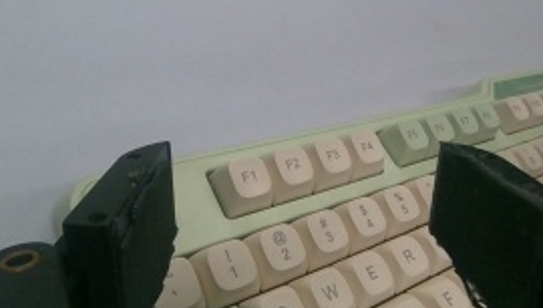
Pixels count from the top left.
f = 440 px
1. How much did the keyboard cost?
I can't tell the keyboard's price from a photo.
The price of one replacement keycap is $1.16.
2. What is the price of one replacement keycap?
It is $1.16.
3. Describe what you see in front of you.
A pale green keyboard with cream and green keycaps sits on a plain, light-coloured surface. Two black gripper fingers reach in from the left and right sides of the view, over part of the keyboard.
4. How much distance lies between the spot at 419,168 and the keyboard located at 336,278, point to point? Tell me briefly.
From the spot at 419,168 to the keyboard located at 336,278 it is 7.8 cm.
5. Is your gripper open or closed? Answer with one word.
Open
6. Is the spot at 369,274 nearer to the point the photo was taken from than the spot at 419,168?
Yes.
